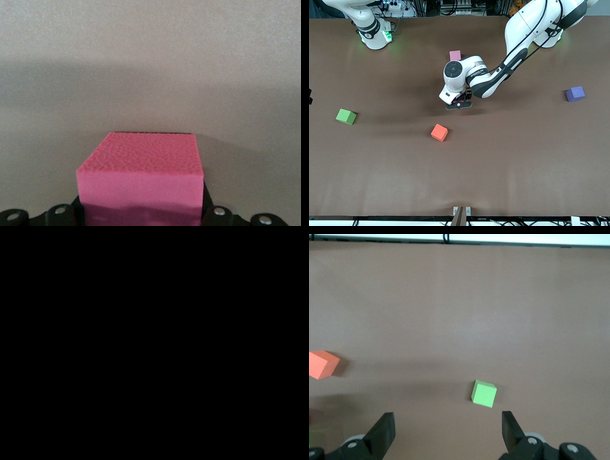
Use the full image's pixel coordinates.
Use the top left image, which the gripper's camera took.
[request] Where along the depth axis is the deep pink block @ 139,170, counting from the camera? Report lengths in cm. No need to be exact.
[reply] 11 cm
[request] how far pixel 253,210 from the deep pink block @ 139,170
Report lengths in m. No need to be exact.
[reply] 0.11 m
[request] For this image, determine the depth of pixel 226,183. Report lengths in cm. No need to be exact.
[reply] 17 cm
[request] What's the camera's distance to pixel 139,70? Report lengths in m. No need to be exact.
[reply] 0.16 m
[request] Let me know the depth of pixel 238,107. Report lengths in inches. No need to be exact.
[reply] 6 in
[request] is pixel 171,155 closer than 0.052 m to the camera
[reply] no
